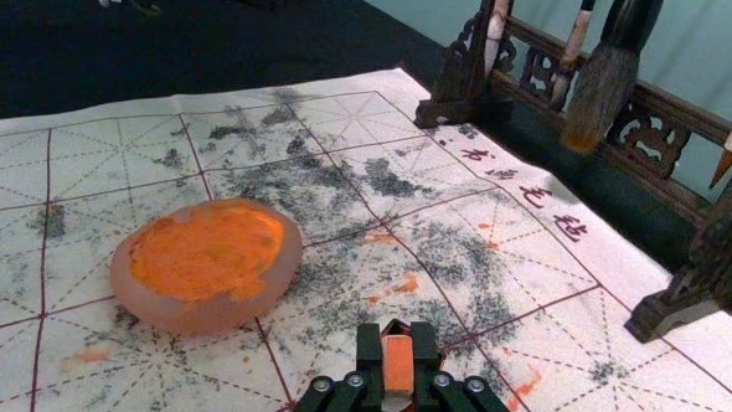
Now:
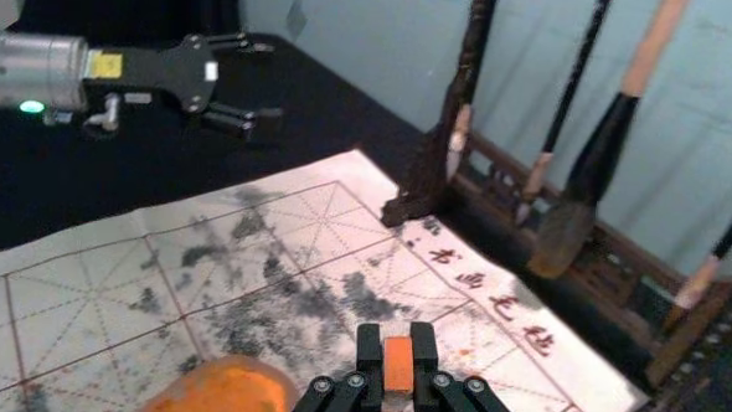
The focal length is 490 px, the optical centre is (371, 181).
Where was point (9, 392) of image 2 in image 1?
[33, 208]
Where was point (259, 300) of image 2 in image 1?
[278, 169]
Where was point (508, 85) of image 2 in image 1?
out of view
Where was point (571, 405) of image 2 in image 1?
[598, 285]
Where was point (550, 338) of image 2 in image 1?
[582, 227]
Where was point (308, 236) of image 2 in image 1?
[337, 127]
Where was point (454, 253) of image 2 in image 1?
[488, 153]
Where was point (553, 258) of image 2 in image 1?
[587, 123]
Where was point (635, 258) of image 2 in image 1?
[681, 114]
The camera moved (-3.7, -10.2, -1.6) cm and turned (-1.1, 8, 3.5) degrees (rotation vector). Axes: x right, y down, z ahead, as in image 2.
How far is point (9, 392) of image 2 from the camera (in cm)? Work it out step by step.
Same point in image 1: (33, 208)
Lens distortion: small
Without the rotation = (33, 208) rotated by (1.1, -8, -3.5) degrees = (-77, 226)
Parallax in y = 226 − 392 = -166 px
Pixels from centre = 226 − 181 = 45 px
Depth = (focal length × move down − pixels from centre × move ahead) ÷ parallax = (490 × (-10.2) − 45 × (-1.6)) ÷ (-166) = (-4998 − (-72)) ÷ (-166) = -4926 ÷ (-166) = 29.7 cm
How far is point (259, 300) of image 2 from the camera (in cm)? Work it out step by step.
Same point in image 1: (278, 169)
Lens distortion: small
Without the rotation = (278, 169) rotated by (1.1, -8, -3.5) degrees = (204, 167)
Parallax in y = 167 − 300 = -133 px
Pixels from centre = 167 − 181 = -14 px
Depth = (focal length × move down − pixels from centre × move ahead) ÷ parallax = (490 × (-10.2) − (-14) × (-1.6)) ÷ (-133) = (-4998 − 22.4) ÷ (-133) = -5020.4 ÷ (-133) = 37.7 cm
